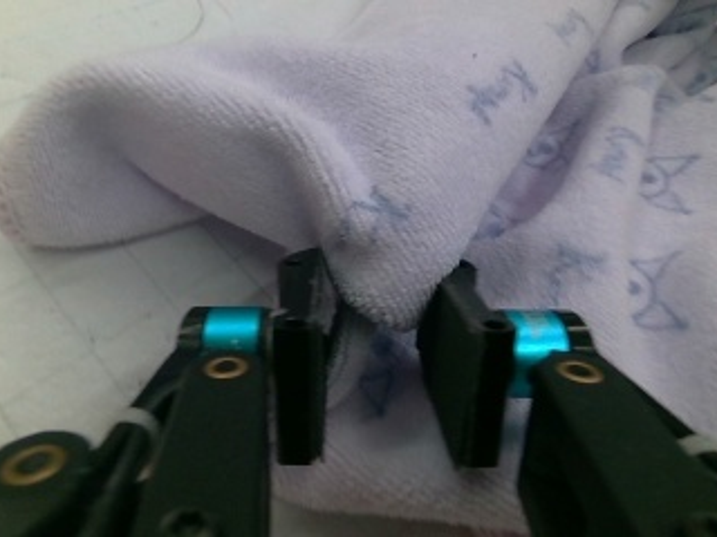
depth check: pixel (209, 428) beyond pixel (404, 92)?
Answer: No
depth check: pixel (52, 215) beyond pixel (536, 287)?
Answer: No
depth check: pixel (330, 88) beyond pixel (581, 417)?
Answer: Yes
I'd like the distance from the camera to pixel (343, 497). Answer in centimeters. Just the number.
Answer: 8.2
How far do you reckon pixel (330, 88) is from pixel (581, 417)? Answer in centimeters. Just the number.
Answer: 7.0
